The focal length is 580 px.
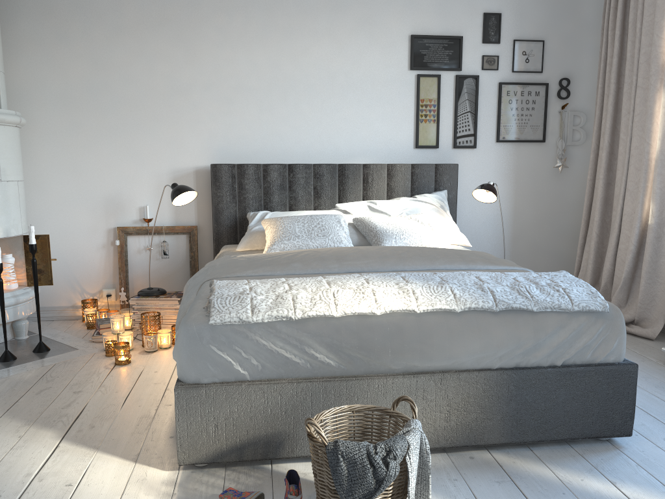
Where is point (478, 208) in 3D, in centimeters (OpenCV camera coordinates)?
(106, -38, 420)

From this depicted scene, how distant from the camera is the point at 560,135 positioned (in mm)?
4161

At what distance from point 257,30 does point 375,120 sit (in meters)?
0.99

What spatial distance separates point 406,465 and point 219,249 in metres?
2.56

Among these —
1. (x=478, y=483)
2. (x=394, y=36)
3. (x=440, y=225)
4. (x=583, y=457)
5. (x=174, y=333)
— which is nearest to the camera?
(x=478, y=483)

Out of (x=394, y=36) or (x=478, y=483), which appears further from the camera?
(x=394, y=36)

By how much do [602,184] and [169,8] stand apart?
3.04 metres

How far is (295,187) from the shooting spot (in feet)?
12.6

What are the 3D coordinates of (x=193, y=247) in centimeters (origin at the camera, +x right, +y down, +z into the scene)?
(-95, -9, 395)

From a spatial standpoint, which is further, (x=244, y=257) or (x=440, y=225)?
(x=440, y=225)

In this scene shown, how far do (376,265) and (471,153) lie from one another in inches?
72.0

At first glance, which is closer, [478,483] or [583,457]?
[478,483]

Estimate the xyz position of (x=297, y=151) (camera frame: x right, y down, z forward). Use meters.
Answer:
(-0.24, -0.75, 3.97)

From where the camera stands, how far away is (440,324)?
1969 millimetres

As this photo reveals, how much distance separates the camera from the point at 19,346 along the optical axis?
10.9 ft

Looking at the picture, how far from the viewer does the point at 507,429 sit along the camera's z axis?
6.77 feet

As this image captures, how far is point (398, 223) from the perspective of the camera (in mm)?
3414

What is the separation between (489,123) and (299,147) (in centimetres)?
137

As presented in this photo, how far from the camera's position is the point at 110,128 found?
12.5ft

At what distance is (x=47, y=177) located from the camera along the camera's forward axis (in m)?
3.80

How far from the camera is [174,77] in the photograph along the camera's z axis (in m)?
3.80

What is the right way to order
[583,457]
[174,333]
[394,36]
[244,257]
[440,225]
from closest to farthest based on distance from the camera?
1. [583,457]
2. [244,257]
3. [174,333]
4. [440,225]
5. [394,36]

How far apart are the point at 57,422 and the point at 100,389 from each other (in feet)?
1.18
